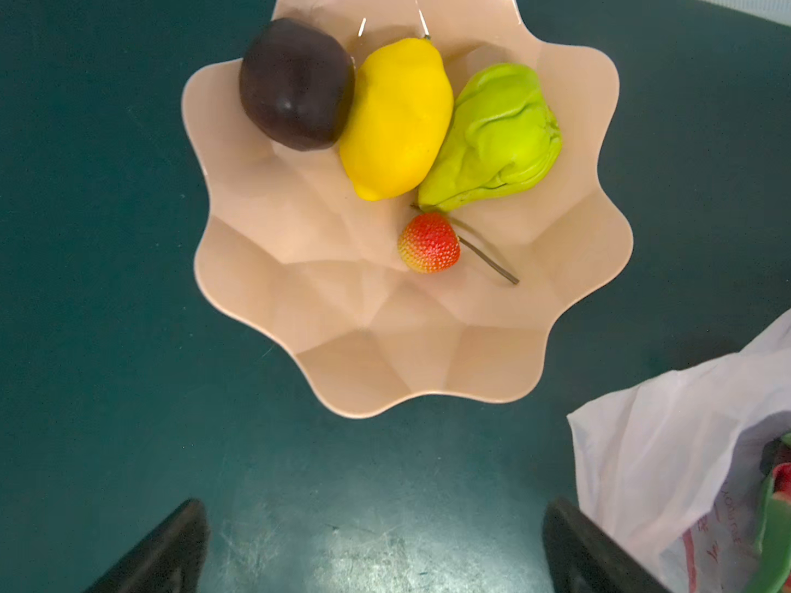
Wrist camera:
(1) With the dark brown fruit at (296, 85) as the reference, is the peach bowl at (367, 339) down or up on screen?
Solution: down
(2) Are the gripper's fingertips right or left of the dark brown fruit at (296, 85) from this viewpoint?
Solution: right
